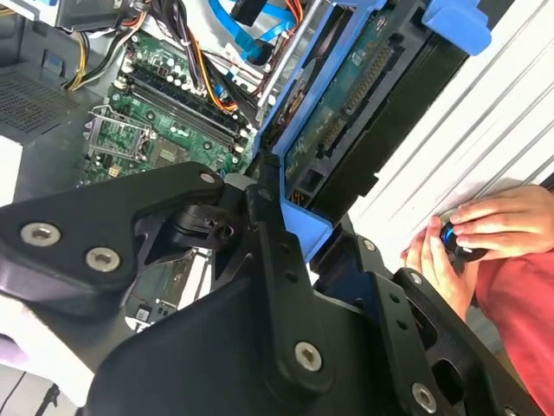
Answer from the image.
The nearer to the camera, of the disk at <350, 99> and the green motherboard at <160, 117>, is the disk.
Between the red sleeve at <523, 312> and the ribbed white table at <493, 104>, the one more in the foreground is the ribbed white table.
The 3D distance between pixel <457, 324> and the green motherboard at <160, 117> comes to 395 mm.
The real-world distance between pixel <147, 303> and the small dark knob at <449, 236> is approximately 404 mm.
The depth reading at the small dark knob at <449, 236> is 471 mm.
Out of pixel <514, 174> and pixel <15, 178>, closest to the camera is pixel <15, 178>.
